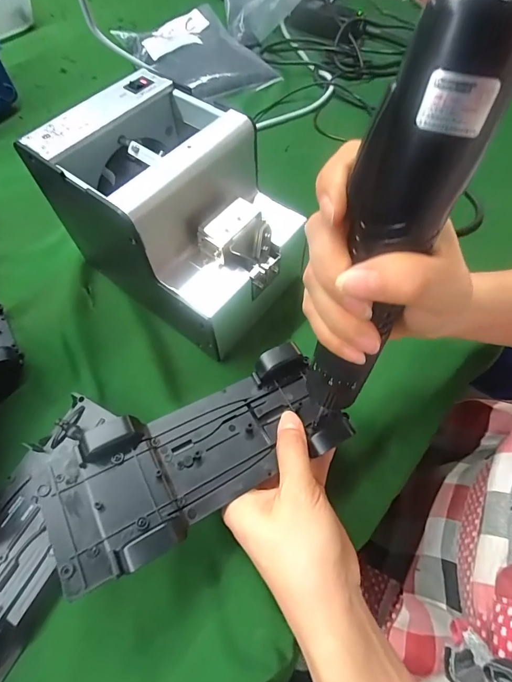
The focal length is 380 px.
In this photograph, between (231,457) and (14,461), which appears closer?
(231,457)

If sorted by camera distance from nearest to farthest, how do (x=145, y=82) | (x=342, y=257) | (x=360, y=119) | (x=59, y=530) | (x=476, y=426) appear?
(x=342, y=257) < (x=59, y=530) < (x=145, y=82) < (x=476, y=426) < (x=360, y=119)

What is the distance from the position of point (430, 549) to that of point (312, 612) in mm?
176

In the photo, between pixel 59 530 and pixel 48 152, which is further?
pixel 48 152

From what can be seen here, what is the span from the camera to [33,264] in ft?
1.286

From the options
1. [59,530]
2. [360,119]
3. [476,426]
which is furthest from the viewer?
[360,119]

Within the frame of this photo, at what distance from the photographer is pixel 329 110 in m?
0.493

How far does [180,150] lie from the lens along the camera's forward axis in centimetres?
25.2

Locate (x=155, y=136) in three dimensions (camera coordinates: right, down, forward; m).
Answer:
(-0.085, -0.173, 0.308)

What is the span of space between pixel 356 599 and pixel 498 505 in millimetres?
133

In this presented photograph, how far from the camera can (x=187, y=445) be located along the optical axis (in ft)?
0.836

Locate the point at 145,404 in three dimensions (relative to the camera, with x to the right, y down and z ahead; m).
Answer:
(-0.091, 0.051, 0.318)

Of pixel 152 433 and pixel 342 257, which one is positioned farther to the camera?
pixel 152 433

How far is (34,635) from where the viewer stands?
0.257 m

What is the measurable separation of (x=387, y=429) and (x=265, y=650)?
0.169 m

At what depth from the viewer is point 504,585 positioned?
195 millimetres

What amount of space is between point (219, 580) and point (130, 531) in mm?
85

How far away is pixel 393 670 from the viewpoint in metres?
0.220

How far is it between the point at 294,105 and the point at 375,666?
1.923ft

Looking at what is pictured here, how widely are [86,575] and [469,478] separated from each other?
1.010 feet

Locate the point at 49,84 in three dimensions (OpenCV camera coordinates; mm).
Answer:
(-316, -393, 553)

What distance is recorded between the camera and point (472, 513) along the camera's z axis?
1.021 ft

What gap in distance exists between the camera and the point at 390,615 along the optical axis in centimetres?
36.4
